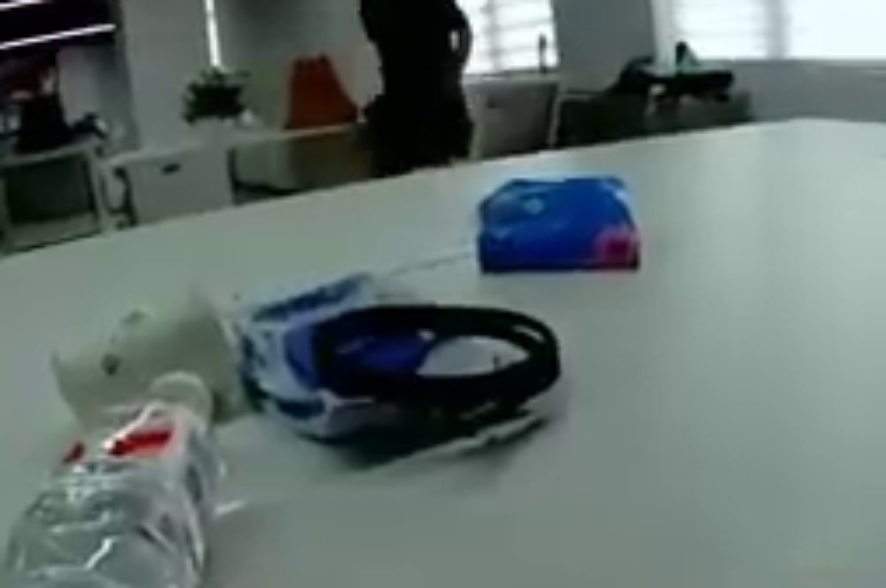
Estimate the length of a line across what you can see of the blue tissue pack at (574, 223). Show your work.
Actual span ≈ 13.1 cm
Opposite edges: (480, 228), (634, 220)
Span in the image = sqrt((634 - 480)^2 + (228 - 220)^2) = 154 px
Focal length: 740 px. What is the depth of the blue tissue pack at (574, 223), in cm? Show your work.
Distance from the camera = focal length * actual span / span in the image = 740 * 13.1 / 154 = 62.9 cm
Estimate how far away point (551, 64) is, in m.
3.46
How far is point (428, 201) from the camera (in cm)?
102.3
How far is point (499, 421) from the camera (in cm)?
35.6
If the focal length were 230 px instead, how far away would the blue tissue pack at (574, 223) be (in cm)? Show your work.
Distance from the camera = focal length * actual span / span in the image = 230 * 13.1 / 154 = 19.6 cm
